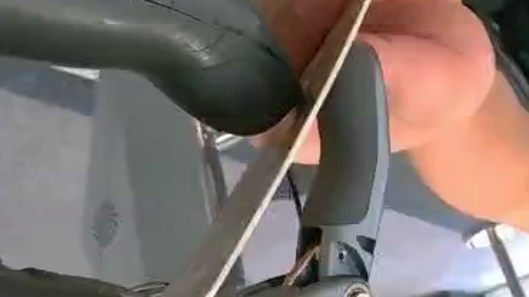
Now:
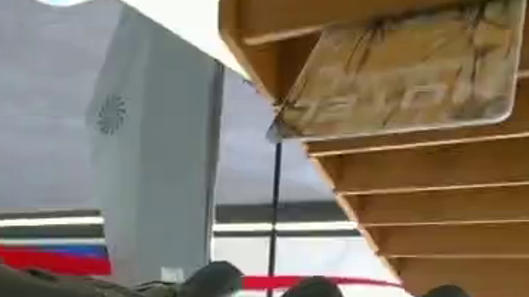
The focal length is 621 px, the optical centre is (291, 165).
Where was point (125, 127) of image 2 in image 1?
[120, 230]
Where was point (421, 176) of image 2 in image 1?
out of view
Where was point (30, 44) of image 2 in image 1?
[35, 219]
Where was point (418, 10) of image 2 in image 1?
out of view
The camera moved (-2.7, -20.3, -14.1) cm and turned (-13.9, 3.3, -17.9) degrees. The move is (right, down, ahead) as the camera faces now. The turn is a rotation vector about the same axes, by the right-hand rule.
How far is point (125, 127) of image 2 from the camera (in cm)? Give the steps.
In image 1: (120, 230)
Lens distortion: small
Corrected for the turn = (120, 230) rotated by (13.9, -3.3, 17.9) degrees = (90, 17)
Disparity in y = 17 − 127 = -110 px
Pixels from centre = 17 − 165 = -148 px
Depth = (focal length × move down − pixels from centre × move ahead) / disparity = (621 × (-20.3) − (-148) × (-14.1)) / (-110) = (-12606.3 − 2086.8) / (-110) = -14693.1 / (-110) = 133.6 cm
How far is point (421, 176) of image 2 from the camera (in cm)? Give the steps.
In image 1: out of view, so can't triangulate
Estimated depth ≈ 21.9 cm
